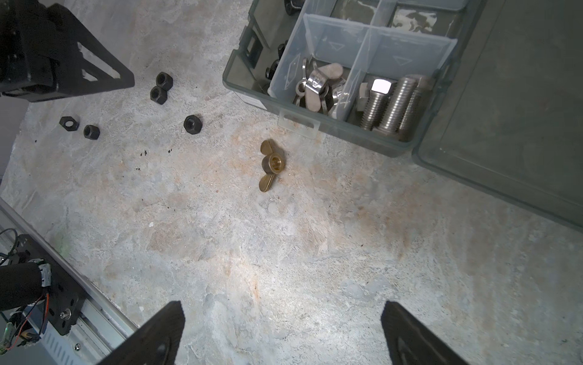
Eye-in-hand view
### For a robot that picked up the lid near (520, 110), which way would it carry it to reach the brass wing nut near (271, 165), left or right in the frame?
Left

### Would a 9 cm advance of the gripper leave its fingertips short of the spot where they're even with the lid near (520, 110)? Return a boolean.
True

### If the goal is to widen the gap to the brass wing nut near (271, 165), should the gripper travel up or down in the image?
Down

### In screen terms, is the lid near (520, 110) up or down from the brass wing nut near (271, 165)?
Up

### Would the gripper fingertips overshoot the brass wing nut near (271, 165) given a forward move of 8 cm? Return a boolean.
False

